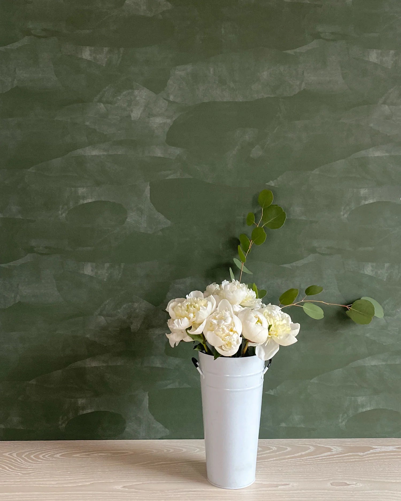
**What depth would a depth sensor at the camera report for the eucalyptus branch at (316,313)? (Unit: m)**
1.38 m

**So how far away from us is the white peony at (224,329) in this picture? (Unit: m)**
1.23 m

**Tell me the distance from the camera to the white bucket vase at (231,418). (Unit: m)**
1.29 m

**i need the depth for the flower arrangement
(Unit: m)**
1.29 m

